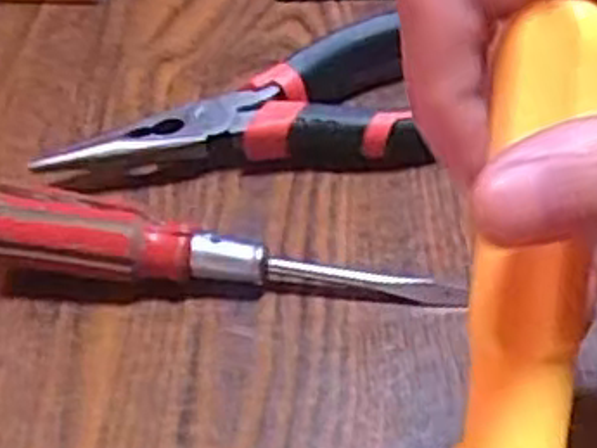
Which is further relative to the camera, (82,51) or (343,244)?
(82,51)

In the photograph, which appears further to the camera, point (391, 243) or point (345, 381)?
point (391, 243)

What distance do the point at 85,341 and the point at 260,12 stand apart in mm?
150

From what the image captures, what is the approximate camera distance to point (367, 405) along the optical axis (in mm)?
275

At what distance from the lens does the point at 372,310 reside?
0.296 m

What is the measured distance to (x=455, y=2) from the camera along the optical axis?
16.4 cm

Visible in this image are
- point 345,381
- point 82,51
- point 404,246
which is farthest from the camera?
point 82,51

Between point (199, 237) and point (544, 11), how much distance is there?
0.154m

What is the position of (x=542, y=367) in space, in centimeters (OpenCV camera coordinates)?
(4.0, 2.3, 16.7)

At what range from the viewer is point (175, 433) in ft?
0.903

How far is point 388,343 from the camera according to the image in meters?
0.287

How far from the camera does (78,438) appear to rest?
27.6cm

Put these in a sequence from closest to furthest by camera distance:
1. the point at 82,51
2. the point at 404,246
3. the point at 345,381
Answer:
1. the point at 345,381
2. the point at 404,246
3. the point at 82,51

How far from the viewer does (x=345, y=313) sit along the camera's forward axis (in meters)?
0.296

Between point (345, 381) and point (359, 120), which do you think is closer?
point (345, 381)

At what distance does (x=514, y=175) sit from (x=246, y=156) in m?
0.191

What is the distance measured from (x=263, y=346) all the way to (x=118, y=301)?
4.7 cm

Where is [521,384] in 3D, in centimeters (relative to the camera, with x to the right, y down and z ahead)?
(3.6, 2.6, 16.8)

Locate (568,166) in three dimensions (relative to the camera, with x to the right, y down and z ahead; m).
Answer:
(0.039, -0.008, 0.149)

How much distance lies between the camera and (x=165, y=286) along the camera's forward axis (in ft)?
0.987

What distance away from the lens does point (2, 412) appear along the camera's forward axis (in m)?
0.284

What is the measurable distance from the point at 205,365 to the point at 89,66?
0.450 feet
